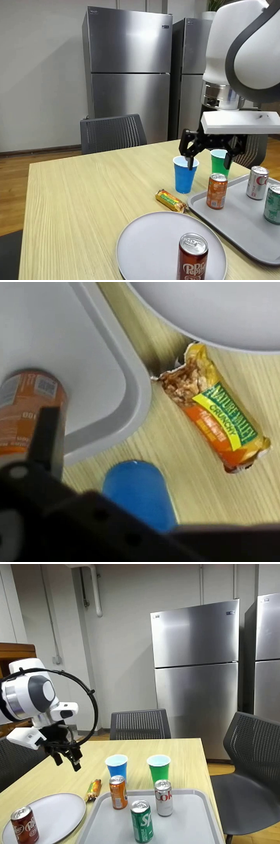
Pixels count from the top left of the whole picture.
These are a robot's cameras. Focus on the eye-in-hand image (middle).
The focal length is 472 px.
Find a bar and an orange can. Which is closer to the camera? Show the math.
Bar: at (219, 417), depth ≈ 37.1 cm
Orange can: at (20, 417), depth ≈ 31.9 cm
Comparison: 31.9 < 37.1
Answer: orange can
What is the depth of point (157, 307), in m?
0.337
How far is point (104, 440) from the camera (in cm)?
39.5
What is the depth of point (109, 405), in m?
0.394
